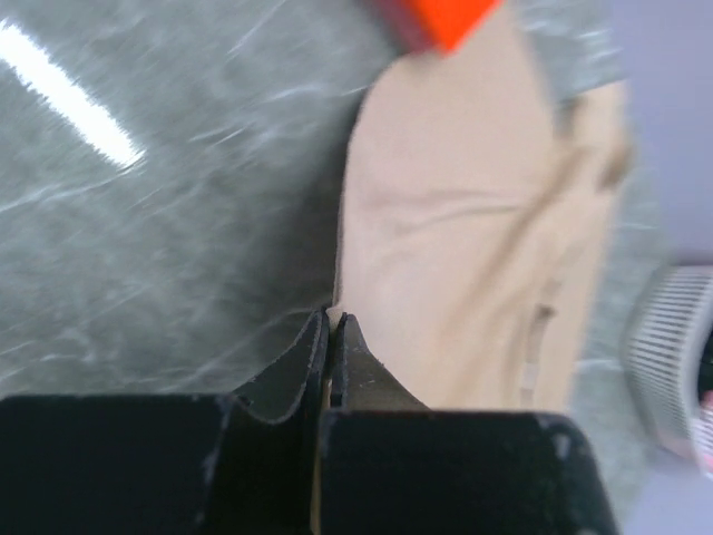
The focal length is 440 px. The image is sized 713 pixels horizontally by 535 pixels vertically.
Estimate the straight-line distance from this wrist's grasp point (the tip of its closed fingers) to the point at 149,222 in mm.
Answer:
162

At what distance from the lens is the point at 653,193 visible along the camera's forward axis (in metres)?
0.626

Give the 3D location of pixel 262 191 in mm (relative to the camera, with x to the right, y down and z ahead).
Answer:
(-62, -53, 291)

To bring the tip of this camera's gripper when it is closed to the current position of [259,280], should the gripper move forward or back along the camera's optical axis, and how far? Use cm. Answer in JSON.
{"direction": "forward", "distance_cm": 14.9}

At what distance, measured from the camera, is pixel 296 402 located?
0.075 metres

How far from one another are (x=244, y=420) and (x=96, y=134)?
24.7cm

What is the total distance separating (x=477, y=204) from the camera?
403 millimetres

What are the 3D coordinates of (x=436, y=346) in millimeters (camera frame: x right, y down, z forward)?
(74, 69, 397)

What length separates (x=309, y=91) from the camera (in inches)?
11.83

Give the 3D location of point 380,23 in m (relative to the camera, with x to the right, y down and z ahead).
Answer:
(0.019, -0.185, 0.325)

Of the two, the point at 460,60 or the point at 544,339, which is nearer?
the point at 460,60

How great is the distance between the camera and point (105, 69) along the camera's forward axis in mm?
232

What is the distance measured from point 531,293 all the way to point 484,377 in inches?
4.22

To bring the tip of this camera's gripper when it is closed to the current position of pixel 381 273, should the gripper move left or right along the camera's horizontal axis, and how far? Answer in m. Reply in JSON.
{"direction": "right", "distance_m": 0.027}

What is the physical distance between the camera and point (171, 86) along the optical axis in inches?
9.88

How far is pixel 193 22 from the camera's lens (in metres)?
0.253

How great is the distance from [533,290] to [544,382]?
4.80 inches

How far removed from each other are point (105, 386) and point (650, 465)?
89.7cm

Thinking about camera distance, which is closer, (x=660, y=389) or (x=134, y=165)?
(x=134, y=165)

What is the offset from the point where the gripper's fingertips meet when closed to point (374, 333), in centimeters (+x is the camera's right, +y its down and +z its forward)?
(2.2, 3.3, 20.1)

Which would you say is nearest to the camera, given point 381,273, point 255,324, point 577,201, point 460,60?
point 255,324

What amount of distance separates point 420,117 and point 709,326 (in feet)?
1.901

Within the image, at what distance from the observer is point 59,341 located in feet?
0.778

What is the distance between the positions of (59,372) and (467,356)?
33.0 cm

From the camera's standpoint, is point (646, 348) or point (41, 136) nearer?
point (41, 136)

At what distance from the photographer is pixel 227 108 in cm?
27.1

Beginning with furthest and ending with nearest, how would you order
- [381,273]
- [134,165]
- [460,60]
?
1. [460,60]
2. [381,273]
3. [134,165]
